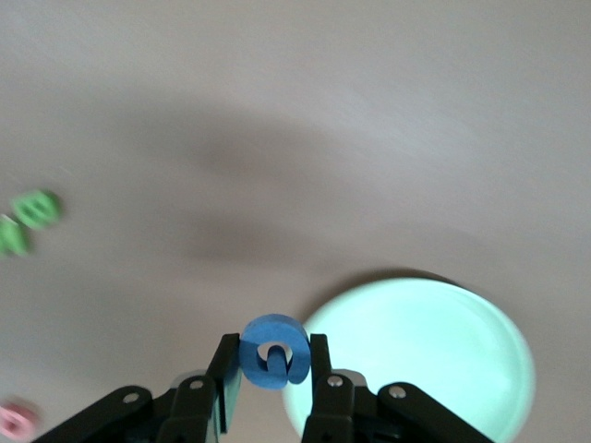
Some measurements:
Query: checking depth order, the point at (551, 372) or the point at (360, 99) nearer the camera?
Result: the point at (360, 99)
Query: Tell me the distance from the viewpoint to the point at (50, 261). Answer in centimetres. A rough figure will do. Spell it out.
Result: thirty-one centimetres
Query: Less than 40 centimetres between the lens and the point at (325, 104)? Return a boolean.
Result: true
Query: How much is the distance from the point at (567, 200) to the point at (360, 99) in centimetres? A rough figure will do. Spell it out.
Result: eighteen centimetres
